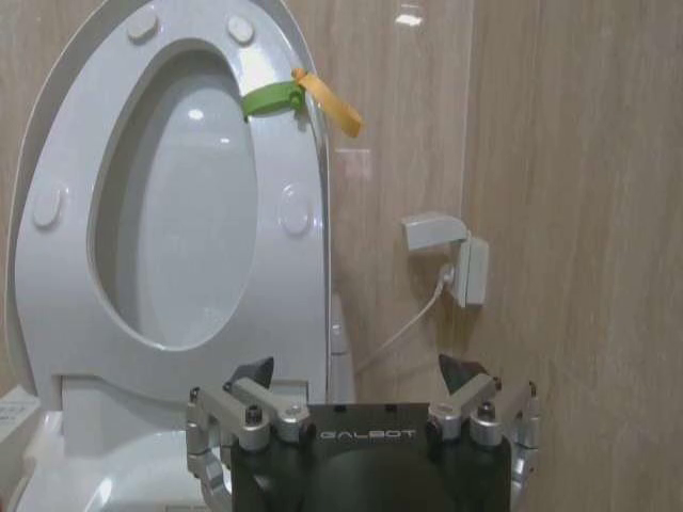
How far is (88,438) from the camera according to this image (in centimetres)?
39.2

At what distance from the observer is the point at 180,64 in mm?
460

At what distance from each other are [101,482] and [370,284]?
517 millimetres

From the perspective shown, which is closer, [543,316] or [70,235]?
[70,235]

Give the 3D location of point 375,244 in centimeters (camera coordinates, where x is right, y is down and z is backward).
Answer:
(6.4, -2.8, -74.6)

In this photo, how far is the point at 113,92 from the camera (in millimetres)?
423

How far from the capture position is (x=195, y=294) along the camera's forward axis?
44.9cm

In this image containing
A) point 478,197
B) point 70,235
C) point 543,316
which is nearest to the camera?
point 70,235

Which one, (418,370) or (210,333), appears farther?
(418,370)

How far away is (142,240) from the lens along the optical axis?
1.456 ft

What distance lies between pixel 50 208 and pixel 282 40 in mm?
310

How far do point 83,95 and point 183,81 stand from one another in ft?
0.379

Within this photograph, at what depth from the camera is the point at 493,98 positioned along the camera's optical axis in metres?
0.664

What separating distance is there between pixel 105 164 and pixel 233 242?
0.527 feet

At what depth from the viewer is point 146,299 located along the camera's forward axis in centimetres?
44.1

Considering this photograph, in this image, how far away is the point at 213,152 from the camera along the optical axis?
45.6 centimetres

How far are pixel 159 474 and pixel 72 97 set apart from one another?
0.356m

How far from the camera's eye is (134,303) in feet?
1.429

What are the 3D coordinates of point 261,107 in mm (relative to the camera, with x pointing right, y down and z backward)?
(-103, -143, -426)

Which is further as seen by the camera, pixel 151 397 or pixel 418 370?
pixel 418 370

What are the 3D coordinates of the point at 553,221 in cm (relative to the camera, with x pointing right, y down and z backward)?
(29.1, -4.3, -48.1)

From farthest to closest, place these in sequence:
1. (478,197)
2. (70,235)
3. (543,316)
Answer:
(478,197)
(543,316)
(70,235)
